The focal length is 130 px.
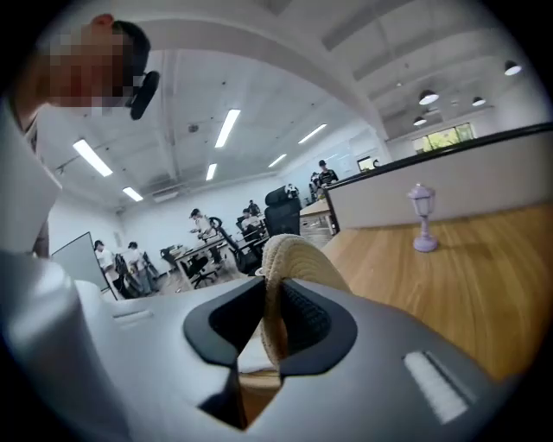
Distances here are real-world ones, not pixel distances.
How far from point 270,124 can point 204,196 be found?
3947 millimetres

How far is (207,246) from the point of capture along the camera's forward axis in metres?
2.409

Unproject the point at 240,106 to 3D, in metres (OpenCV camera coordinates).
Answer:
(-0.879, -2.872, 2.761)

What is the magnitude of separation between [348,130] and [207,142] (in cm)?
513.7

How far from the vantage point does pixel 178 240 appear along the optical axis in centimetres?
458.7

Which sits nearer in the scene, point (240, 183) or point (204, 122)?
point (204, 122)

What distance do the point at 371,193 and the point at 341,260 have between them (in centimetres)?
34.1

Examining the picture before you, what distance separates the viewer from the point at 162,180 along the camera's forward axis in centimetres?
394.7

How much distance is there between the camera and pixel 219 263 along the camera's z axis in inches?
138.79

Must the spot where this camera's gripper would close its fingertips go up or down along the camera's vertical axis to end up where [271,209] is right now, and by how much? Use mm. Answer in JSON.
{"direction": "up", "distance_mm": 137}

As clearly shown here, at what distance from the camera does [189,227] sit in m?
4.878

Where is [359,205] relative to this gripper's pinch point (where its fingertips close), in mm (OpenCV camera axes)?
(426, -105, 473)

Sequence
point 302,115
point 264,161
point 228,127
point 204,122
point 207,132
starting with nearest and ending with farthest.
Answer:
1. point 228,127
2. point 204,122
3. point 207,132
4. point 302,115
5. point 264,161

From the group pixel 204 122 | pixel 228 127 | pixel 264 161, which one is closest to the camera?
pixel 228 127

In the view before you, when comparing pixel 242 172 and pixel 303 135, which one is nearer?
pixel 303 135

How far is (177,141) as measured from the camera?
112.52 inches

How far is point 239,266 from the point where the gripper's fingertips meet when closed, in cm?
173.1

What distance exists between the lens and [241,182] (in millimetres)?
6079

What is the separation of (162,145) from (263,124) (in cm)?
313.7

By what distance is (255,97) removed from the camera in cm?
263.6

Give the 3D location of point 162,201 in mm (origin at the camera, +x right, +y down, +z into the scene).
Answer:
(-4610, -616, 4428)

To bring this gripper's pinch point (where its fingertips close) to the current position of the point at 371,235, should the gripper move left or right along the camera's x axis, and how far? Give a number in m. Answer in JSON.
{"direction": "right", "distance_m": 0.430}

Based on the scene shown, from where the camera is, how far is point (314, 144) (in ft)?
17.375

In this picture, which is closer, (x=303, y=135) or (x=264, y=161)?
(x=303, y=135)

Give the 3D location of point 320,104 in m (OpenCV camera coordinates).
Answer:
(1.585, -3.873, 3.572)

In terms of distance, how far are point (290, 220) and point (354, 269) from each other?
3.240 ft

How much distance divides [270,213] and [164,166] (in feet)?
14.171
